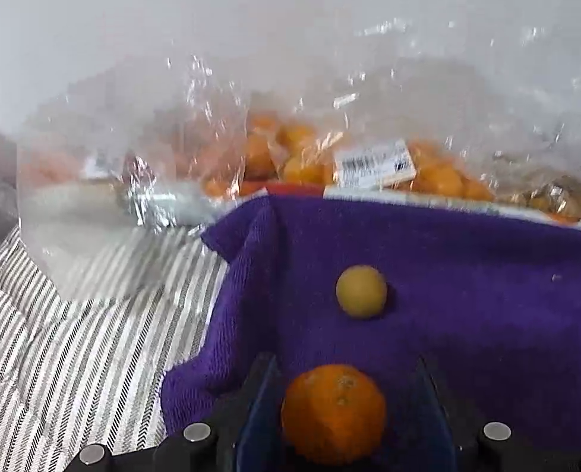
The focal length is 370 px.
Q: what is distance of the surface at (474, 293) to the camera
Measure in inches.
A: ~7.8 inches
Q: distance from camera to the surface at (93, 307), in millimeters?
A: ~200 millimeters
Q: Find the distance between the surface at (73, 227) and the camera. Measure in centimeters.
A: ~25.8 centimeters
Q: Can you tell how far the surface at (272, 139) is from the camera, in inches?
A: ~11.2 inches
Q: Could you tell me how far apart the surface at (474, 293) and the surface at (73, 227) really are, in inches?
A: ~11.6 inches
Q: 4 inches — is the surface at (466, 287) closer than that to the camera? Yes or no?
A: no
